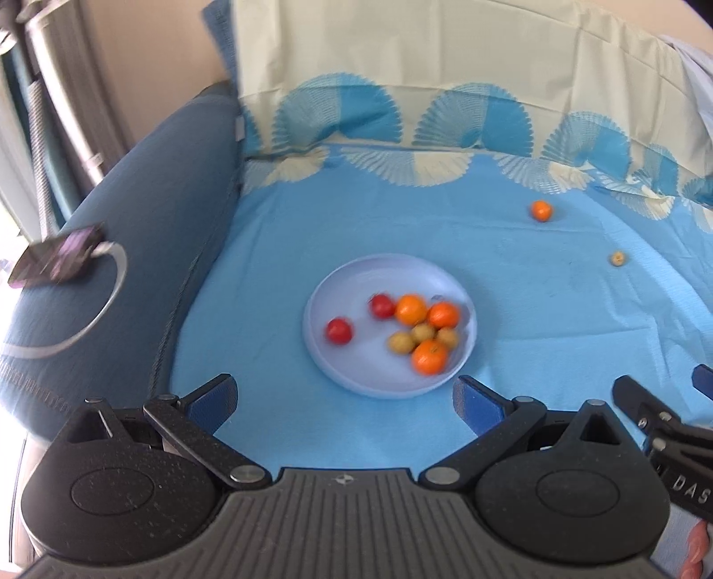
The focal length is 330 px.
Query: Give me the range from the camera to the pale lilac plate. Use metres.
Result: 0.420 metres
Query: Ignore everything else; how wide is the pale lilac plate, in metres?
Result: 0.199 metres
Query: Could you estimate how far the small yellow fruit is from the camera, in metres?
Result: 0.425 metres
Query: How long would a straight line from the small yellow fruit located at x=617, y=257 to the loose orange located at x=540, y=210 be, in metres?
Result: 0.165 metres
